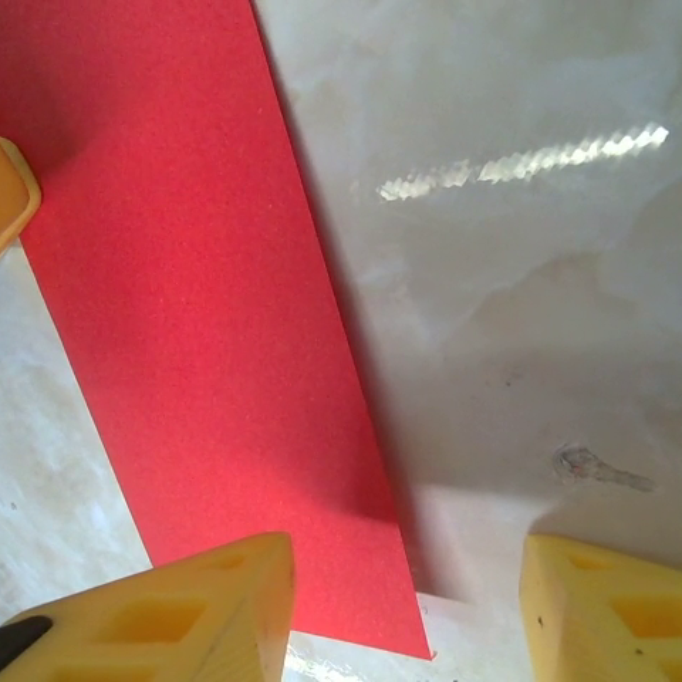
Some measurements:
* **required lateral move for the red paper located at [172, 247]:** left
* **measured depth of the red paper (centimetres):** 11
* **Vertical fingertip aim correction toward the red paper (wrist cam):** up
